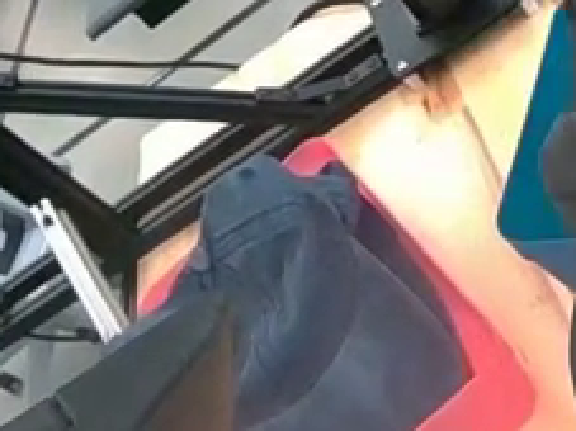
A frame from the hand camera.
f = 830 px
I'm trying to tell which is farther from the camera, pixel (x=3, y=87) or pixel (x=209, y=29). pixel (x=209, y=29)
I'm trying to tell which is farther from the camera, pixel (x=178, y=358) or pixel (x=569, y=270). pixel (x=569, y=270)
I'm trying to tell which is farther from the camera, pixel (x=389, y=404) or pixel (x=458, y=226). pixel (x=458, y=226)
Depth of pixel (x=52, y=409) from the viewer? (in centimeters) 7.2
